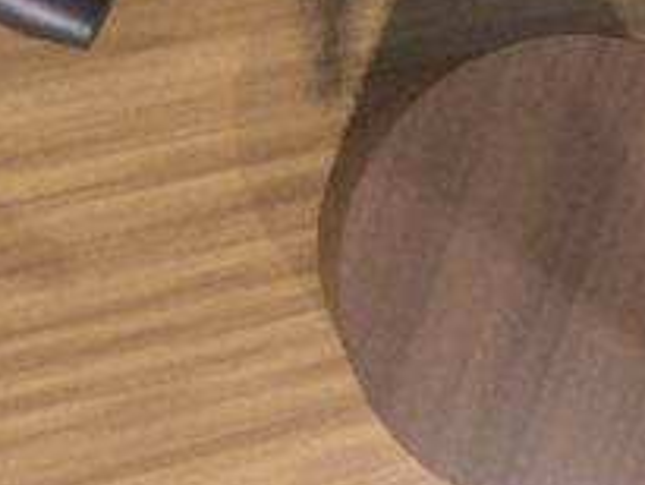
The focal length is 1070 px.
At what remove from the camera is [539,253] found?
0.117m

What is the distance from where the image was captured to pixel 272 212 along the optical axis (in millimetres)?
146

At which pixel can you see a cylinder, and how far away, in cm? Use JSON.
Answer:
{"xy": [561, 269], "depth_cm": 11.8}

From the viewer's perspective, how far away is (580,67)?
0.377 ft

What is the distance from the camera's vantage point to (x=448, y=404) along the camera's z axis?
0.389 feet

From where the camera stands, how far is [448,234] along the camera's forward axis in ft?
0.381
